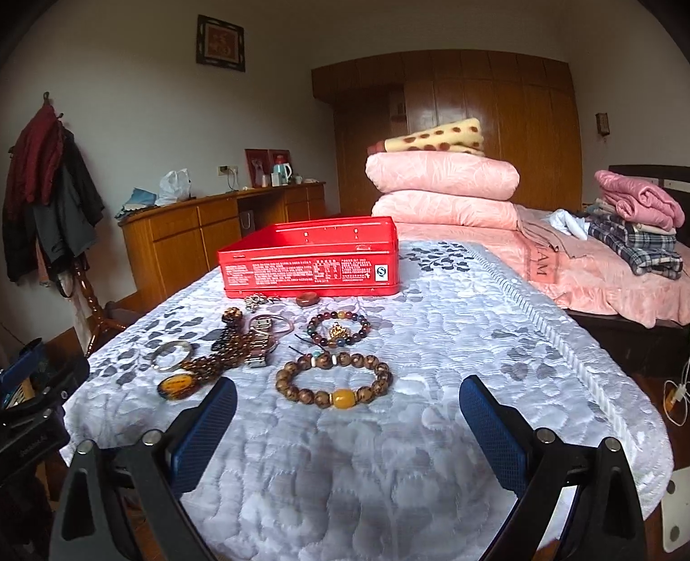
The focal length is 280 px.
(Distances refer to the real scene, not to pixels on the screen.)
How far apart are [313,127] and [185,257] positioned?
2.970m

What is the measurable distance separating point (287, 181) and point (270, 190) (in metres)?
0.397

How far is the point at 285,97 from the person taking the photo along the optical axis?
2.971 metres

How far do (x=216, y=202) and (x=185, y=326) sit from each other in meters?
1.760

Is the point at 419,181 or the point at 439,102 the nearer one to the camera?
the point at 419,181

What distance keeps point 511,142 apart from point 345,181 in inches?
102.22

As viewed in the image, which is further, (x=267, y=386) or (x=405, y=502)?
(x=267, y=386)

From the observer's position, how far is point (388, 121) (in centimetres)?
364.9

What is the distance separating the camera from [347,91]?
3.334 m

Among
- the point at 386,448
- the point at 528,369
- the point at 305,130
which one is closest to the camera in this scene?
the point at 386,448

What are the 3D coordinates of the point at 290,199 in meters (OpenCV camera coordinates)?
(-0.530, -0.789, 2.594)

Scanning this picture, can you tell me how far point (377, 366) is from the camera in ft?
0.651

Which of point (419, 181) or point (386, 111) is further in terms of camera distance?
point (386, 111)

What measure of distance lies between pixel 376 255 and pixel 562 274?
808 mm

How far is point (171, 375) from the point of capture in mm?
205

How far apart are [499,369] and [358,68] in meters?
4.247

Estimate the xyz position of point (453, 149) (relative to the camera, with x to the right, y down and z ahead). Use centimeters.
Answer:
(46.1, -56.9, 103.1)

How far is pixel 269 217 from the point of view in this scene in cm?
256.5

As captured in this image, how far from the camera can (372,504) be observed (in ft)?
0.334

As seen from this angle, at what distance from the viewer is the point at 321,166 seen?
3.903 meters

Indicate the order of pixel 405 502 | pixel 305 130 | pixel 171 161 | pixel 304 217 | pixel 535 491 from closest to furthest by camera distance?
1. pixel 535 491
2. pixel 405 502
3. pixel 171 161
4. pixel 304 217
5. pixel 305 130

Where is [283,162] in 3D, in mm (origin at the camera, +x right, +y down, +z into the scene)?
(-741, -1439, 3100)

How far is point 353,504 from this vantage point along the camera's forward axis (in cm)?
10.2
